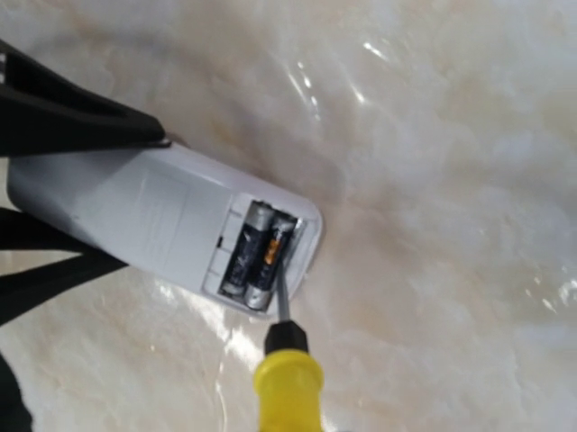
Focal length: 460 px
Between the outer battery located at column 253, row 238 and the yellow-handled screwdriver, which is nearer the lens?
A: the yellow-handled screwdriver B: the outer battery
A
Edge to edge, how wide is the outer battery located at column 253, row 238? Answer in mm.
10 millimeters
How far would I have to move to get from the outer battery located at column 253, row 238 to the yellow-handled screwdriver located at column 289, row 378 in a straight line?
A: 153 millimeters B: 71 millimeters C: 33 millimeters
B
